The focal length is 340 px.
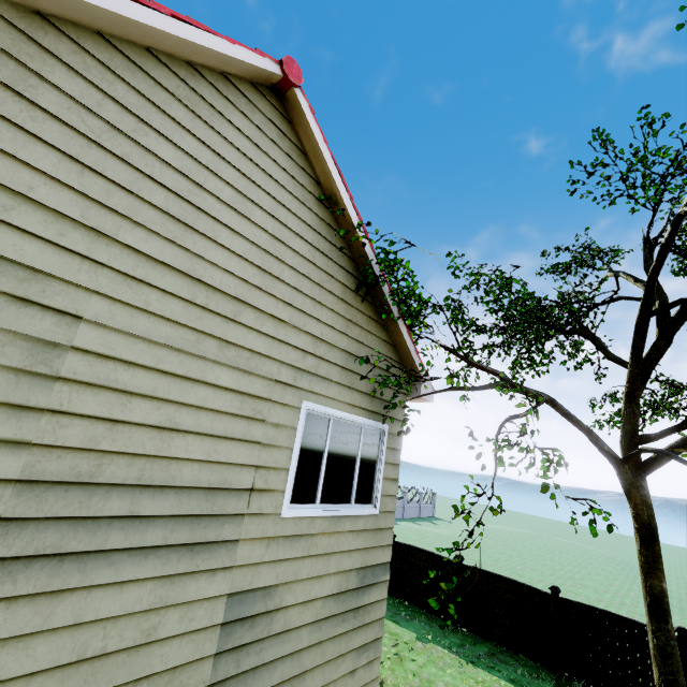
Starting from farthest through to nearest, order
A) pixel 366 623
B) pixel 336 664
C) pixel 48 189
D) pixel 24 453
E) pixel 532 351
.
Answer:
pixel 532 351
pixel 366 623
pixel 336 664
pixel 48 189
pixel 24 453

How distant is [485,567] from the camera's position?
64.1 feet

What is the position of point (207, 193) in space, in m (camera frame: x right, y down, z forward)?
(-1.48, -1.63, 3.75)

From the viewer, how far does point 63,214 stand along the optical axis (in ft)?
9.12

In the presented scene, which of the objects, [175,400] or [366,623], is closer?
[175,400]

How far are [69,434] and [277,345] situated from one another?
2181 millimetres

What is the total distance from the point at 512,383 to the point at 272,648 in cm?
550

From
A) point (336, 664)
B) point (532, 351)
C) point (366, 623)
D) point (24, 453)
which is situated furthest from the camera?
point (532, 351)

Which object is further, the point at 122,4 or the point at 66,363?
the point at 122,4

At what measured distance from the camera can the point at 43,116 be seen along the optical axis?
2.74 meters

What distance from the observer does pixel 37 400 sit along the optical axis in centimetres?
256

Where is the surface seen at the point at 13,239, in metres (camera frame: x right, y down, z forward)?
(-2.45, -0.77, 2.55)

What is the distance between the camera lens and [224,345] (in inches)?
148

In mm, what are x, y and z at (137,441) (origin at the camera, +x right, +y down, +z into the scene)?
(-1815, 867, 3033)

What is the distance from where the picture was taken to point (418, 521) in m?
34.2

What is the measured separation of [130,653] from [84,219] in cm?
363

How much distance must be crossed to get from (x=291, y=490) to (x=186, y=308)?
250cm

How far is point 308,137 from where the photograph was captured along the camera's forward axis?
15.7 ft

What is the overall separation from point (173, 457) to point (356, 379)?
2840mm

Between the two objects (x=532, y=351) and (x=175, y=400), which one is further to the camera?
(x=532, y=351)

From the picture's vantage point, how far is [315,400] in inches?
184

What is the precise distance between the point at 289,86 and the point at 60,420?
4.61 m

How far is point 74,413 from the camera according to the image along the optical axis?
273 cm
